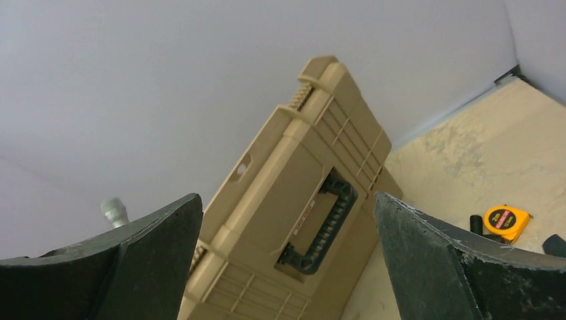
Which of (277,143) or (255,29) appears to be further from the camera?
(255,29)

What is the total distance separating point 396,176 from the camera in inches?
28.79

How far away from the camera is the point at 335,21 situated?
1.968 feet

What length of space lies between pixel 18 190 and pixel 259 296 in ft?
2.63

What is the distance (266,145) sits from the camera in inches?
15.18

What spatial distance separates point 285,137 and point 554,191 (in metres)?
0.48

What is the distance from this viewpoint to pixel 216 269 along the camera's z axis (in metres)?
0.34

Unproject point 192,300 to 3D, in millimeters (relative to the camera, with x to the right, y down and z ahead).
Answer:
(-107, 152, 321)

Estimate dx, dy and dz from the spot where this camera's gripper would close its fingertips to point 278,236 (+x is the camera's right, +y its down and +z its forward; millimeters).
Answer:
(-11, 71, 240)

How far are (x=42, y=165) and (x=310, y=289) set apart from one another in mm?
832

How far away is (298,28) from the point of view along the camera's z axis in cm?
60.4

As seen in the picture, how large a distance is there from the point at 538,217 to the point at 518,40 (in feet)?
1.30

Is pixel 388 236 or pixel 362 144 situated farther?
pixel 362 144

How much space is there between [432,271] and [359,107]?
0.38 meters

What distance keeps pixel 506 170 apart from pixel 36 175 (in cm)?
119.1

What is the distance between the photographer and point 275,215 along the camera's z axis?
37.8 cm

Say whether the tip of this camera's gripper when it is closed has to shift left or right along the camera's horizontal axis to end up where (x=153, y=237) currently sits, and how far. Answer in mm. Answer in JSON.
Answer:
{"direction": "left", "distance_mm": 44}

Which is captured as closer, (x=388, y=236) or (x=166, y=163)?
(x=388, y=236)

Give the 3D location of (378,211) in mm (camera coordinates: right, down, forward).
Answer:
(46, 24, 148)

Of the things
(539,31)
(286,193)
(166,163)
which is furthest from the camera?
(166,163)

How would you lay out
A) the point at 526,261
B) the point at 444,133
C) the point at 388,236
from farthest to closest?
the point at 444,133 → the point at 388,236 → the point at 526,261

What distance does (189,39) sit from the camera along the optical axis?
60.9 cm

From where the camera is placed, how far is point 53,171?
82.6 centimetres

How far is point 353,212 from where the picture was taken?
1.618 feet

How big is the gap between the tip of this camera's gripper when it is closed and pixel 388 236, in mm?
51

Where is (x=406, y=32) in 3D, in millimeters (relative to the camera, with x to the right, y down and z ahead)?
(255, -284, 619)

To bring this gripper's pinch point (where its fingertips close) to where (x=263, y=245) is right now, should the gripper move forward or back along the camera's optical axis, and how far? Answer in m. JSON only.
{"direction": "forward", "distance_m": 0.228}
